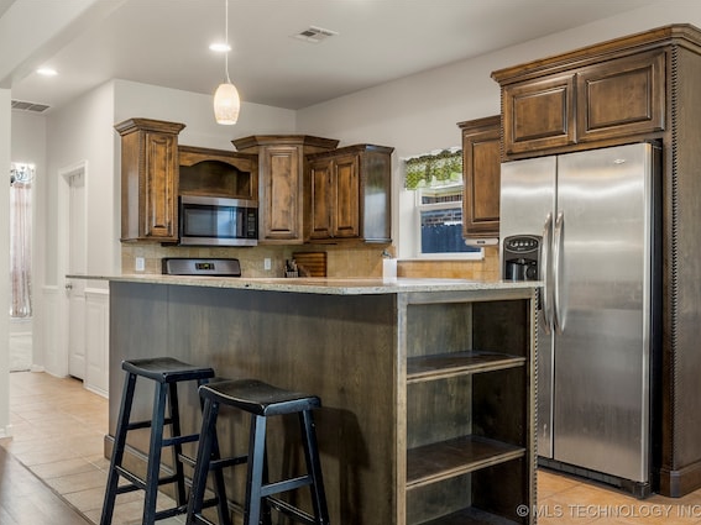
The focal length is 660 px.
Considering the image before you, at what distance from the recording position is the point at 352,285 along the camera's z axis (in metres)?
2.14

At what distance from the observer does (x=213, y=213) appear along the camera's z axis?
578 centimetres

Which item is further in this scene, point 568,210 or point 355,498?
point 568,210

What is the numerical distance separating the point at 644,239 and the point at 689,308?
1.51 feet

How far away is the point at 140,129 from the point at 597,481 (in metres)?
4.17

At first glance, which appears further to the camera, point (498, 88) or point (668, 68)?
point (498, 88)

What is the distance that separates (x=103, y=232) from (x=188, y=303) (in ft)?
9.74

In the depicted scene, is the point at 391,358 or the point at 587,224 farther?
the point at 587,224

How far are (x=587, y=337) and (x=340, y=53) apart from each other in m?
2.76

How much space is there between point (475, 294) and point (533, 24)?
2648 millimetres

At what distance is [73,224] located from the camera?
6.76m

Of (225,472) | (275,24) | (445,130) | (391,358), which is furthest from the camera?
(445,130)

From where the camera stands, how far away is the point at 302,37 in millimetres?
4569

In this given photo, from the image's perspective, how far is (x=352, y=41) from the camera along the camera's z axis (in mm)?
4641

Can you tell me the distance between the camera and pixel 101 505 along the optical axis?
311 cm

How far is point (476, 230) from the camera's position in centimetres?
464

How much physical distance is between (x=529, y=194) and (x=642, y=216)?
0.69 meters

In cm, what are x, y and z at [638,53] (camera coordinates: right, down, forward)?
(148, -107, 337)

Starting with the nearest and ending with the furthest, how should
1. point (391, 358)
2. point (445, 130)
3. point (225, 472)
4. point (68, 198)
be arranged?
point (391, 358), point (225, 472), point (445, 130), point (68, 198)

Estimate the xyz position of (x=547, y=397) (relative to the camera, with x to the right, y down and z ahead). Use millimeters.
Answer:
(1112, 763, 3716)

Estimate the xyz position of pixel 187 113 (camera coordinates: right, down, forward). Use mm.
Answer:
(-1503, -1377, 6032)

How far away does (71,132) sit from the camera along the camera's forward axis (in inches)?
253

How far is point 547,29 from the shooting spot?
440cm
